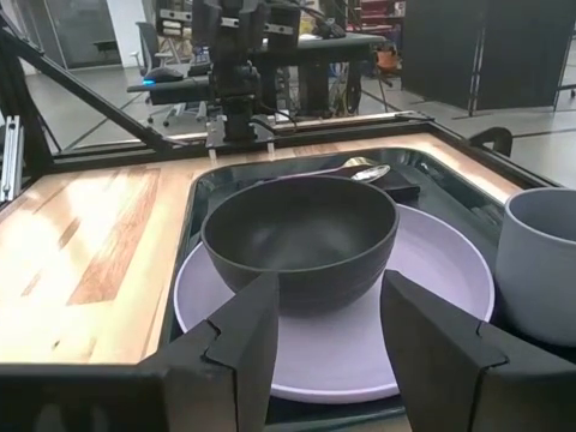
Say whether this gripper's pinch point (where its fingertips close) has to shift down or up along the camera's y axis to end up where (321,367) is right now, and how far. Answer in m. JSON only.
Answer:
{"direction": "down", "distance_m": 0.084}

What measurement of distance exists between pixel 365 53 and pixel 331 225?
100.8 cm

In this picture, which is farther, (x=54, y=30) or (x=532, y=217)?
(x=54, y=30)

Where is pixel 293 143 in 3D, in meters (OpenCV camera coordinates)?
(0.011, -0.139, 0.748)

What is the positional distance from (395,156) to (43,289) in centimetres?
50.7

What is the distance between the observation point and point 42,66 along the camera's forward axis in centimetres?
63.2

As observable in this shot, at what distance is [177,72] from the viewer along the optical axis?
1214mm

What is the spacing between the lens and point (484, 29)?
327.0 centimetres

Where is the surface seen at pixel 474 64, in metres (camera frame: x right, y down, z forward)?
(1.657, -1.346, 3.416)

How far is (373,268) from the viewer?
0.263 metres

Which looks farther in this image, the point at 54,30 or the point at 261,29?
the point at 54,30

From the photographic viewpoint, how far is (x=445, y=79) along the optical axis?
148.06 inches

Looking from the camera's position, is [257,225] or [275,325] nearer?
[275,325]

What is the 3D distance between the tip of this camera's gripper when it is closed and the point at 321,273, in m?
0.134

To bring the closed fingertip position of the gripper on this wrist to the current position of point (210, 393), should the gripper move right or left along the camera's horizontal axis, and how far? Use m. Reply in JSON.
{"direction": "left", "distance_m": 0.021}

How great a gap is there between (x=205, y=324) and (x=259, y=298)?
0.052 ft

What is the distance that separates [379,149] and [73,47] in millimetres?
4732

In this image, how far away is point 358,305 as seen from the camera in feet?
1.044

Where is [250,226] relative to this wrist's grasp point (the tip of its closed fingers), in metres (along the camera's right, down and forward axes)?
(-0.045, -0.010, 0.240)

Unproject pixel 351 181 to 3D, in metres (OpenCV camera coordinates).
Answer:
(0.057, -0.031, 0.349)

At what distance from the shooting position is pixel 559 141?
301.3 centimetres

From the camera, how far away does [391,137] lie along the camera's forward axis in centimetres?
75.2

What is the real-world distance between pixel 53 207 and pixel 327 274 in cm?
50.0

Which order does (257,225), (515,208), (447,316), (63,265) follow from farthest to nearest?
(63,265) → (257,225) → (515,208) → (447,316)

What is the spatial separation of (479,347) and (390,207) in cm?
25.0

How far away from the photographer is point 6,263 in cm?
43.9

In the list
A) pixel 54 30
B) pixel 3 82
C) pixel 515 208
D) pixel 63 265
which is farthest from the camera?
pixel 54 30
